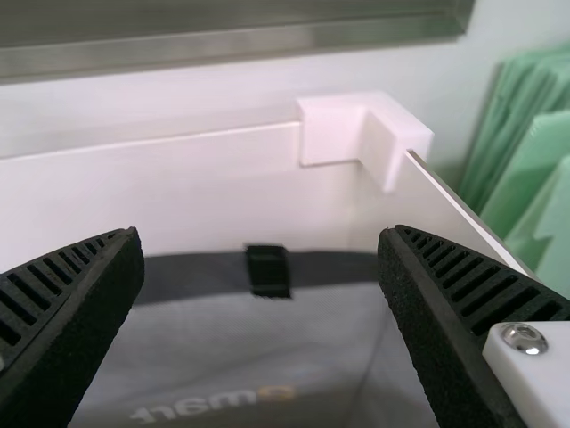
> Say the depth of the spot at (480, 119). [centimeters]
60.9 centimeters
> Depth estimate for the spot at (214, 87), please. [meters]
0.470 meters
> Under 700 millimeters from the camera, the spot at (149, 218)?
yes
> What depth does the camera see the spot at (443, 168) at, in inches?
26.2 inches
